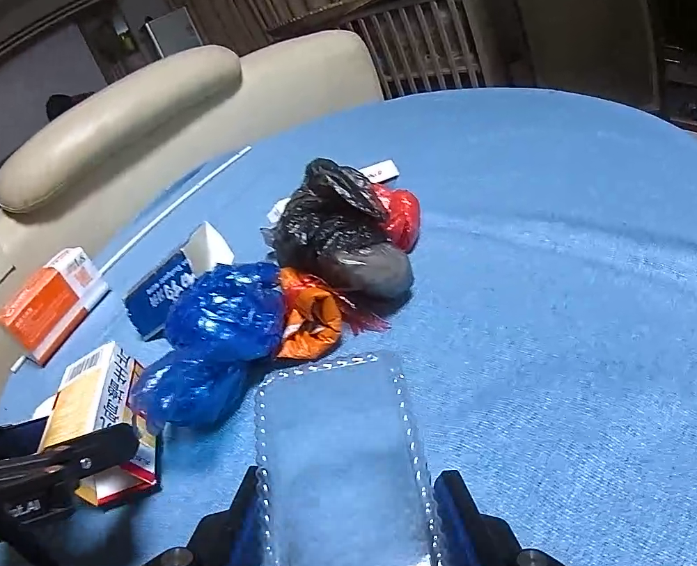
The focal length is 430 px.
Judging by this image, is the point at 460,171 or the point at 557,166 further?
the point at 460,171

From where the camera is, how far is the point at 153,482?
0.638 feet

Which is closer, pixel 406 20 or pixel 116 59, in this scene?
pixel 406 20

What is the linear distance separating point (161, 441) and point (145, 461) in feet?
0.11

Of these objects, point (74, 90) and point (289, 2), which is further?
point (74, 90)

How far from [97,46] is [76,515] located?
5.04m

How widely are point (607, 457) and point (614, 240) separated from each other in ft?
0.52

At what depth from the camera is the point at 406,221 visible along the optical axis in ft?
0.96

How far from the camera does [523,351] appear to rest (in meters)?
0.20

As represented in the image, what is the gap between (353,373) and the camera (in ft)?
0.43

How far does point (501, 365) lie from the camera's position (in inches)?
7.74

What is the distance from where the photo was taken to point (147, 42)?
372.8 cm

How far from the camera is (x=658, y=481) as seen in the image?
121mm

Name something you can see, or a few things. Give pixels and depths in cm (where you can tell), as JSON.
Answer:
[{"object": "blue tablecloth", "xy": [586, 305], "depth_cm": 20.8}, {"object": "orange wrapper", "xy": [311, 319], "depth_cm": 24.4}, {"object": "clear plastic blister tray", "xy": [342, 486]}]

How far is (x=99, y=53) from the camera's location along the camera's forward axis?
141.57 inches

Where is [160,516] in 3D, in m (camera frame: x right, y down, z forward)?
(-0.101, 0.119, 0.186)

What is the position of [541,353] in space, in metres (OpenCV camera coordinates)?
(0.095, 0.032, 0.194)

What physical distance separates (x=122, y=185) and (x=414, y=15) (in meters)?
1.80
